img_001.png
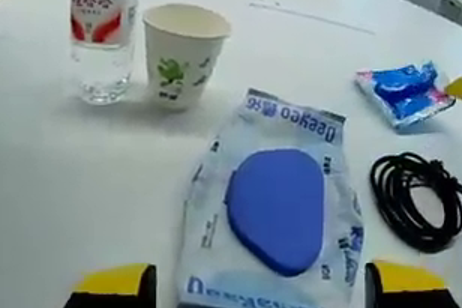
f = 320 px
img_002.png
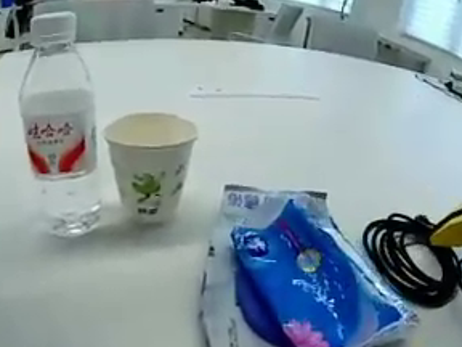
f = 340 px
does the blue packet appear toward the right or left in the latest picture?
right

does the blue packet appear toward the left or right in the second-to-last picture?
right

